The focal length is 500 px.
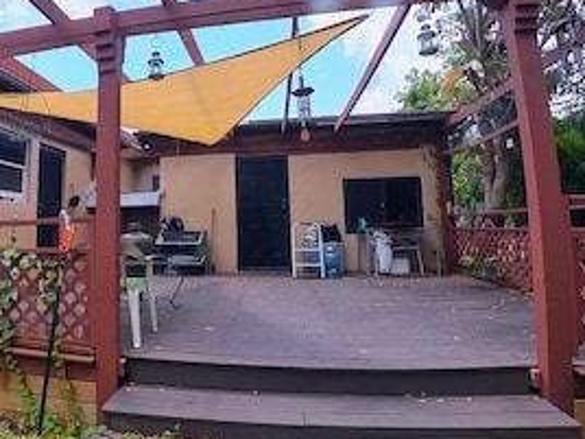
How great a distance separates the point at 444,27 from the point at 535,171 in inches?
229

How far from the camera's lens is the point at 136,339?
11.7 feet

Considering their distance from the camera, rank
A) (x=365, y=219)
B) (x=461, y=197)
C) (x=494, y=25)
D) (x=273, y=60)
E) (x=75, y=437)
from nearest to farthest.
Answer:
(x=75, y=437)
(x=273, y=60)
(x=494, y=25)
(x=365, y=219)
(x=461, y=197)

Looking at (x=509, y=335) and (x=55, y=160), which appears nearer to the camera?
(x=509, y=335)

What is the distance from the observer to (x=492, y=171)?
781cm

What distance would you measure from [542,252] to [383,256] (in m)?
5.33

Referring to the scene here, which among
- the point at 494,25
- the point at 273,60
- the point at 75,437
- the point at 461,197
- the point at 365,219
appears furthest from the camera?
the point at 461,197

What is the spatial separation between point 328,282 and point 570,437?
471cm

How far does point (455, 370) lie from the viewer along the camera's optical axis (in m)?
3.40

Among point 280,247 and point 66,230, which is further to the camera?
point 280,247

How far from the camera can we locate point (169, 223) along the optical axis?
8.94 metres

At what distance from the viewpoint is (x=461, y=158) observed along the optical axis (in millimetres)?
10618

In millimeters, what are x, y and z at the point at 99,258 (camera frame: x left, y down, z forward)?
(1349, 267, 3203)

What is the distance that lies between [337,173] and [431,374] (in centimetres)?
602

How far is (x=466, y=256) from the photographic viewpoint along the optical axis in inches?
330

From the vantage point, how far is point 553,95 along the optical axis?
778 centimetres

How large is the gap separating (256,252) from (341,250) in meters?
1.50

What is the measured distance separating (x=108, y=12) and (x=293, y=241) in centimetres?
617

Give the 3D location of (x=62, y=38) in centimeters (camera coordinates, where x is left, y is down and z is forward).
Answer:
(171, -134, 329)

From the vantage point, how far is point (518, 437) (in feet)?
10.0

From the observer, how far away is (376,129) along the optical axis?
353 inches

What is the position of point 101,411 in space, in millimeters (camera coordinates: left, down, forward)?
(1266, 1238, 3086)
